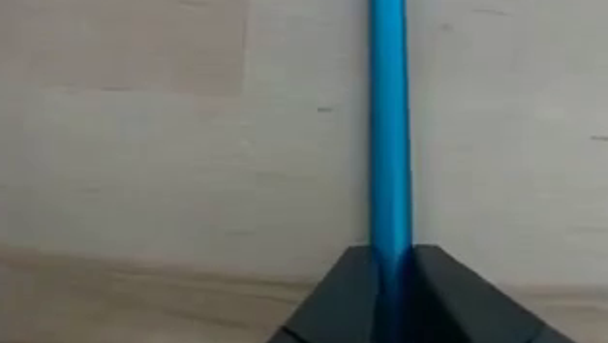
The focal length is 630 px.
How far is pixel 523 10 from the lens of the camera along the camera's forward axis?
0.121 m

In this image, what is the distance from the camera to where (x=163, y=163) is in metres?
0.115

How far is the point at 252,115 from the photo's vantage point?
0.379 feet

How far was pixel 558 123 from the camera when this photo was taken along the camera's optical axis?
118mm

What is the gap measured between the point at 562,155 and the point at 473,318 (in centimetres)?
5.4

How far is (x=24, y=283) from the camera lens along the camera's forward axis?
0.111 m

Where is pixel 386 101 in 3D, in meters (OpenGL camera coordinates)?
(0.015, 0.012, -0.110)

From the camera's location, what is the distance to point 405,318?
3.98 inches

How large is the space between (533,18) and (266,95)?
5.4 cm

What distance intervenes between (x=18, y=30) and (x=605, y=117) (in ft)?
0.365

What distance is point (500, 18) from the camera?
0.396 feet

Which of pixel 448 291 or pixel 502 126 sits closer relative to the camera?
pixel 448 291

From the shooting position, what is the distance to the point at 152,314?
4.26 inches

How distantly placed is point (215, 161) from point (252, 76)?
17 mm

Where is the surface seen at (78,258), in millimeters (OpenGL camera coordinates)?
(-39, -15, -111)

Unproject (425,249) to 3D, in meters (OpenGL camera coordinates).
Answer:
(0.020, -0.013, -0.103)

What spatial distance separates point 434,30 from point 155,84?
2.10 inches

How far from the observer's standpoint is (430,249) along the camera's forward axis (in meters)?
0.103

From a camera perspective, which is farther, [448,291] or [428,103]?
[428,103]

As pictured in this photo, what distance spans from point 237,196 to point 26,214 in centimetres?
3.7

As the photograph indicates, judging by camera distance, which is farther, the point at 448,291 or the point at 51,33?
the point at 51,33
